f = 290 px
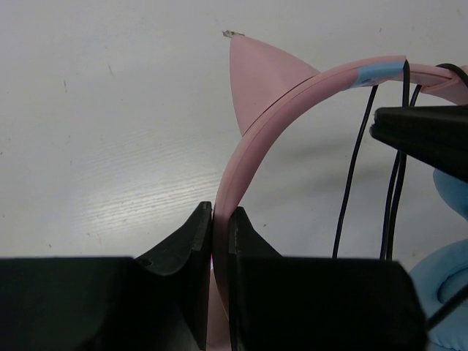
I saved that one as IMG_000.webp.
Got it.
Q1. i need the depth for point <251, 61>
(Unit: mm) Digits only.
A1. 142

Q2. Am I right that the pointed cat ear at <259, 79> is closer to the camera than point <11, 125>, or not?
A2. Yes

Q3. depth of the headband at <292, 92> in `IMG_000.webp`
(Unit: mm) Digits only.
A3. 126

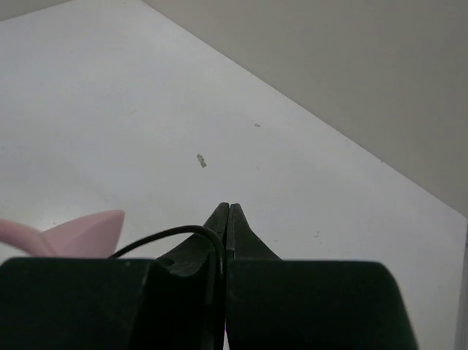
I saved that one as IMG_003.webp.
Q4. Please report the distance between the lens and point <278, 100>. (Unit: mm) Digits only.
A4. 718

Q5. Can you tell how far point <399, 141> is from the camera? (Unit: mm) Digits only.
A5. 646

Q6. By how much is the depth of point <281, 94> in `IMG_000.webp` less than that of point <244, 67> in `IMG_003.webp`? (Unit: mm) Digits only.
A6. 624

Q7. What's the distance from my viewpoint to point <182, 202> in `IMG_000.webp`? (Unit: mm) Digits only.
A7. 376

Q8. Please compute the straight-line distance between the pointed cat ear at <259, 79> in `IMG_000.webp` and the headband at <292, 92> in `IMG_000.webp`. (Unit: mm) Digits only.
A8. 19

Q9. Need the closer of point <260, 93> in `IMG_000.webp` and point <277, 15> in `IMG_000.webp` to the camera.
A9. point <260, 93> in `IMG_000.webp`

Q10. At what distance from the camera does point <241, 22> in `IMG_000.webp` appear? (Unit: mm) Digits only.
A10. 396

